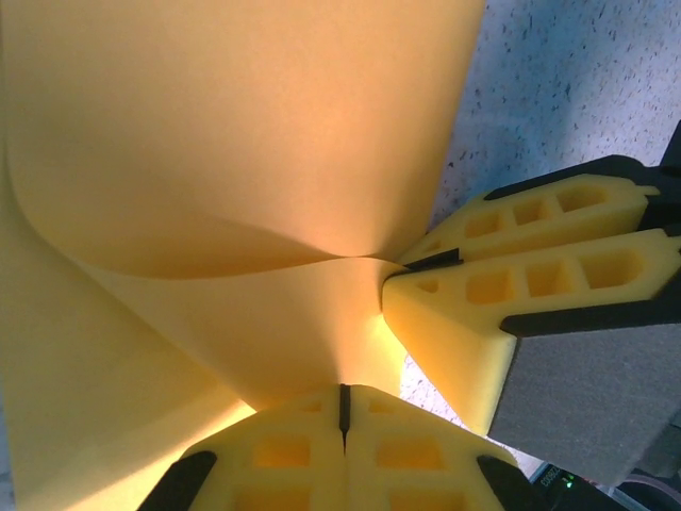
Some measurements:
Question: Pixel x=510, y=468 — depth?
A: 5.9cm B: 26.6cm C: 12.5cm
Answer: A: 5.9cm

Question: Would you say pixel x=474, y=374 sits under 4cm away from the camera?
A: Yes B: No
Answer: B: No

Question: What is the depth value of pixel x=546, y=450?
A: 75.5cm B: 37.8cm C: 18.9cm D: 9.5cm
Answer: D: 9.5cm

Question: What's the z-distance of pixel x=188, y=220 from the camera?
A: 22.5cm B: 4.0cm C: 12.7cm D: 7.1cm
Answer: D: 7.1cm

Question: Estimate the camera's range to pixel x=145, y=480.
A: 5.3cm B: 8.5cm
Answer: B: 8.5cm

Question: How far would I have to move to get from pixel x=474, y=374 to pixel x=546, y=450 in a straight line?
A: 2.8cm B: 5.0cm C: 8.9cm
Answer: A: 2.8cm

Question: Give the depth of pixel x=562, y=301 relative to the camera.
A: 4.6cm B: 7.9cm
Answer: B: 7.9cm

